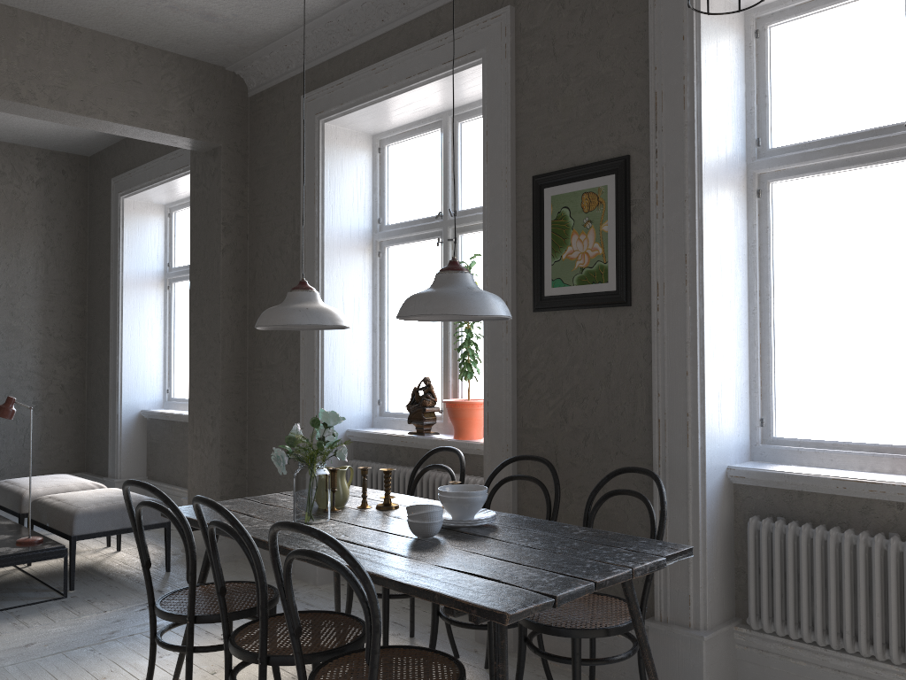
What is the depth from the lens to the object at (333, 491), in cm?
310.1
